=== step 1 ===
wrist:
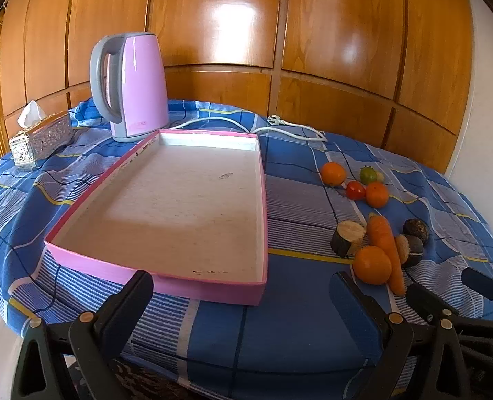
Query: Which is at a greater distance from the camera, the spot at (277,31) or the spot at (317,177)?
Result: It would be the spot at (277,31).
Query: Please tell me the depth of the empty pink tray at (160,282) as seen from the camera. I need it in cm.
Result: Around 12.3 cm.
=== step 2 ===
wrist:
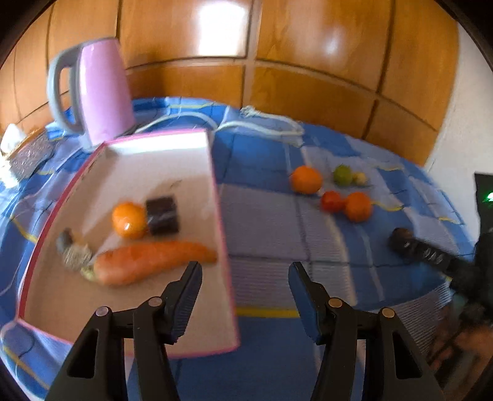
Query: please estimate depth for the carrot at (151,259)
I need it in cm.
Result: Depth: 12.7 cm.
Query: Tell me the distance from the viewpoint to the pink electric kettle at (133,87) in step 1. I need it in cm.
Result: 33.3 cm or so.
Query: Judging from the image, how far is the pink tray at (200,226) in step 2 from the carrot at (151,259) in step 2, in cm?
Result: It comes to 6.2 cm.
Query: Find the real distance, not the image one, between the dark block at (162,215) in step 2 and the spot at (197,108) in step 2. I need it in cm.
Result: ~39.8 cm
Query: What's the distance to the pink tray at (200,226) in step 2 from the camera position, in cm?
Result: It's about 17.8 cm away.
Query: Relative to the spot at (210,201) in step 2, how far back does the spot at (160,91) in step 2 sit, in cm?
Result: I'd say 20.3 cm.
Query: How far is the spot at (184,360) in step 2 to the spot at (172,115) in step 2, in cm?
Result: My estimate is 46.6 cm.
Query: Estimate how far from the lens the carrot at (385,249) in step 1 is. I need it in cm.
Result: The carrot at (385,249) in step 1 sits about 17.6 cm away.
